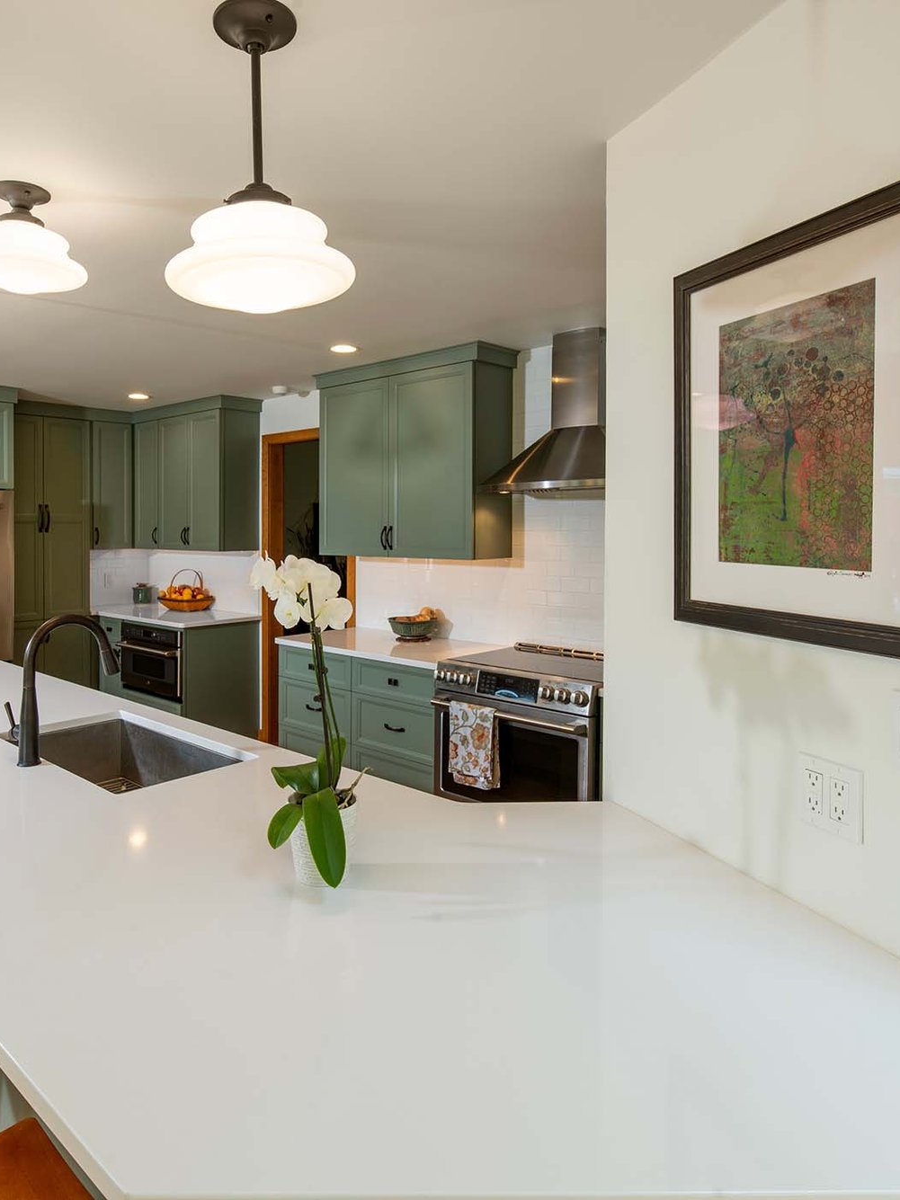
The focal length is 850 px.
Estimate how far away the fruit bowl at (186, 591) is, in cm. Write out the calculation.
Edges: (158, 597), (214, 597)
Physical span ≈ 37.8 cm
Span in the image = 214 - 158 = 56 px
Distance from the camera = focal length * physical span / span in the image = 850 * 37.8 / 56 = 573.7 cm
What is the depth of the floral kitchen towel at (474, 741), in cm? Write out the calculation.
Edges: (475, 704), (475, 788)
Physical span ≈ 33.6 cm
Span in the image = 788 - 704 = 84 px
Distance from the camera = focal length * physical span / span in the image = 850 * 33.6 / 84 = 340.0 cm
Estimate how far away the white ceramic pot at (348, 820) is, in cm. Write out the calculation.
Edges: (353, 791), (296, 879)
Physical span ≈ 17.2 cm
Span in the image = sqrt((353 - 296)^2 + (879 - 791)^2) = 105 px
Distance from the camera = focal length * physical span / span in the image = 850 * 17.2 / 105 = 139.2 cm
